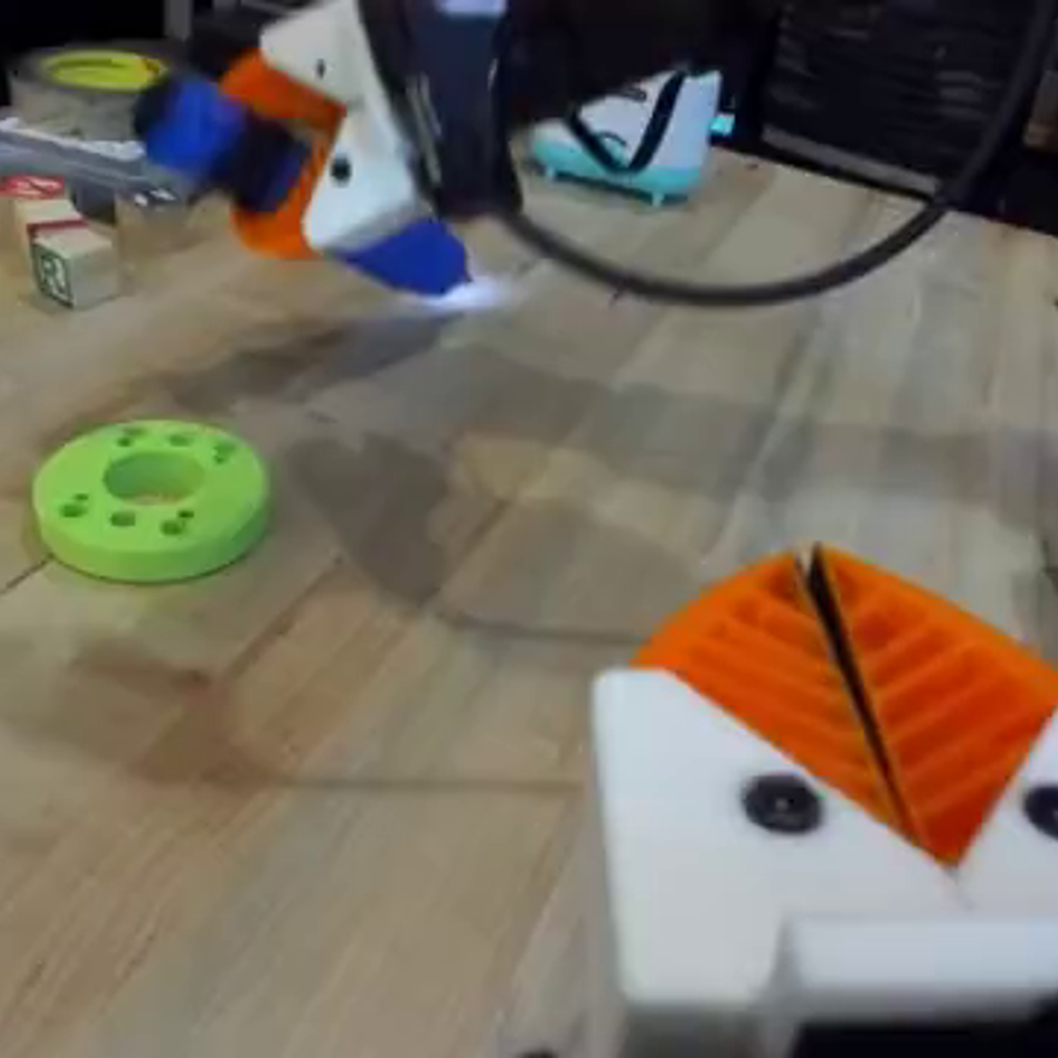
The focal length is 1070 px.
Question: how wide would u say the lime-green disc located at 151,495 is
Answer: around 0.086 metres

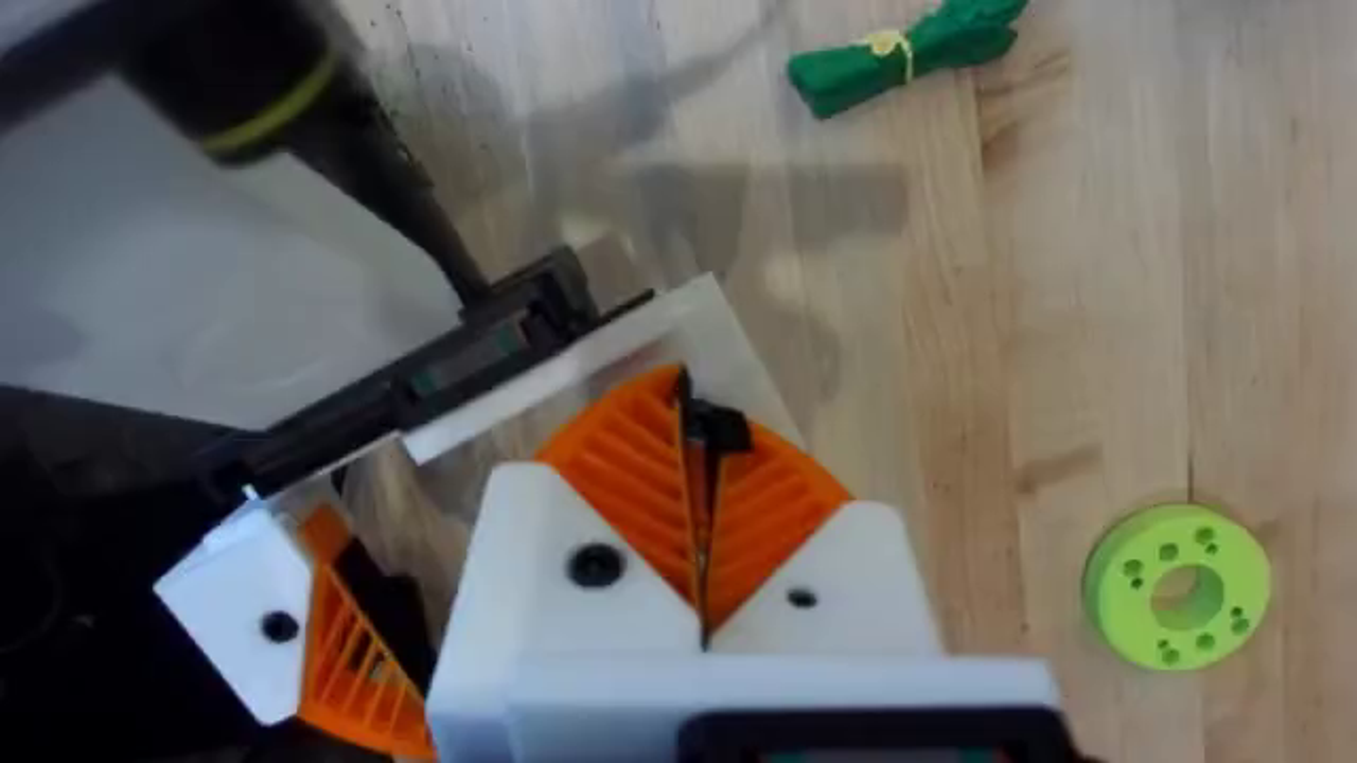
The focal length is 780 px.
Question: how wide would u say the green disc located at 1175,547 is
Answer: around 0.090 metres

